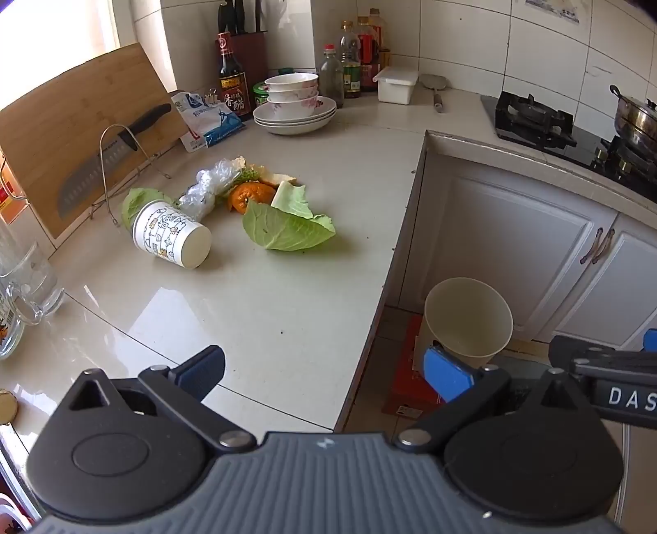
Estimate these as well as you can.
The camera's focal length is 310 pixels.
Question: Work out whether the knife located at (99,164) or the tipped paper cup located at (171,234) is the more distant one.
Answer: the knife

Question: Which is further off, the spot at pixel (275,193) or the white counter located at (288,321)?
Answer: the spot at pixel (275,193)

Question: Is the spot at pixel (412,255) or is the spot at pixel (104,139) the farther one from the camera?
Answer: the spot at pixel (412,255)

Question: For the spot at pixel (178,346) and the spot at pixel (509,131), which is farther from the camera?
Answer: the spot at pixel (509,131)

Question: The spot at pixel (233,189) nearer to the lens than the spot at pixel (145,507)? (yes/no)
Answer: no

Question: Estimate the real-world distance between the white counter located at (288,321) and the knife located at (99,164). Measure in inches.
Answer: 16.3 inches

Question: In the actual world, the spot at pixel (145,507) is how far from the tipped paper cup located at (171,234) (inches)?
Answer: 12.4 inches

